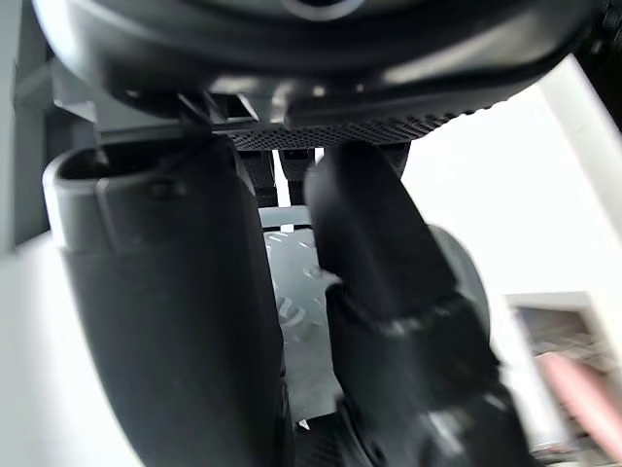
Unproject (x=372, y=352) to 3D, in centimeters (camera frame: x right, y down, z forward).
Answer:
(0.9, 1.9, 4.8)

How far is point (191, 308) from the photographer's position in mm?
43

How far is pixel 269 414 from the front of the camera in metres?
0.06

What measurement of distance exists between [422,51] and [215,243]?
4.2 cm

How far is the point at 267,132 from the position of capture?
0.07m

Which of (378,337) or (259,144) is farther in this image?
(259,144)

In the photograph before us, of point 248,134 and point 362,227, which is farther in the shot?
point 248,134

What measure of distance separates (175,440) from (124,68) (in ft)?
0.19

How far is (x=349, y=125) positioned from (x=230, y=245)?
0.114 ft

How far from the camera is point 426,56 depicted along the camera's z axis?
42mm

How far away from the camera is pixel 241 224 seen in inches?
2.05

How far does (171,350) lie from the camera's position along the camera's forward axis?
0.04 metres

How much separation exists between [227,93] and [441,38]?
3.3 centimetres

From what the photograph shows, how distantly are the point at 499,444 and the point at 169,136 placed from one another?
6.6 cm

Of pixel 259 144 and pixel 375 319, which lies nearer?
pixel 375 319

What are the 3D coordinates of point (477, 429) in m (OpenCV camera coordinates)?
(0.022, 0.026, 0.040)

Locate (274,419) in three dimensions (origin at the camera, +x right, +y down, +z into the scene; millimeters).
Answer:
(-9, 37, 58)

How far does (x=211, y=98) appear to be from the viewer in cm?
4.9

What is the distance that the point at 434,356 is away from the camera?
42mm

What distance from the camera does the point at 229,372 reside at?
0.05 m
